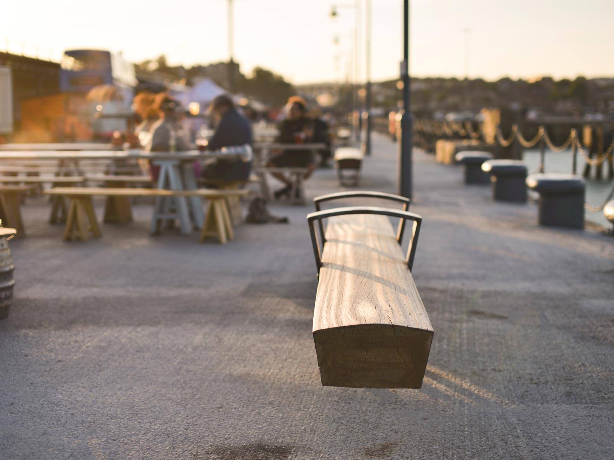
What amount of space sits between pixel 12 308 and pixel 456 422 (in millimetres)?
3766

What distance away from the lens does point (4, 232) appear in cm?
544

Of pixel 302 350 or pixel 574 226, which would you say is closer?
pixel 302 350

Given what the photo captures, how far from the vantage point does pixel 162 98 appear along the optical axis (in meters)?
9.99

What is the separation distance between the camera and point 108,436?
11.5ft

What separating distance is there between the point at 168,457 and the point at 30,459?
1.93 ft

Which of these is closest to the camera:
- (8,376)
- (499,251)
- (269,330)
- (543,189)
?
(8,376)

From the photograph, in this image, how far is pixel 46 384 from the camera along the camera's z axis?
13.8 feet

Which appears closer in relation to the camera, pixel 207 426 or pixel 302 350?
pixel 207 426

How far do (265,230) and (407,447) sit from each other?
6.80 m

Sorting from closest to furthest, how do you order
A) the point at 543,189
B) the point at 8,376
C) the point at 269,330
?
the point at 8,376, the point at 269,330, the point at 543,189

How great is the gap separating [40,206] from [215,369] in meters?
9.15

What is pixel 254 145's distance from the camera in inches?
550

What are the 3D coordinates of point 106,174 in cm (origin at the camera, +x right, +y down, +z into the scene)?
(-337, -94, 1273)

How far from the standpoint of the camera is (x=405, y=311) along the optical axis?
333cm

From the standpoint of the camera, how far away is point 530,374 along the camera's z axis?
437 centimetres

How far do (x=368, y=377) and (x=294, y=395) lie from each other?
88 cm

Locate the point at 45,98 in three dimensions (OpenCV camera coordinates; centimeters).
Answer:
(-1257, -633, 3638)

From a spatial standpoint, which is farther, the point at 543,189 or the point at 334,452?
the point at 543,189

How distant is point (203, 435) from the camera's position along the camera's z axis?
3.52 meters

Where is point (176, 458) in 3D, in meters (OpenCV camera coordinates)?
(-0.56, 0.99, 3.28)

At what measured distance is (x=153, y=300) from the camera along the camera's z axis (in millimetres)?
6177

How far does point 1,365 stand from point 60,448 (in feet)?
4.44
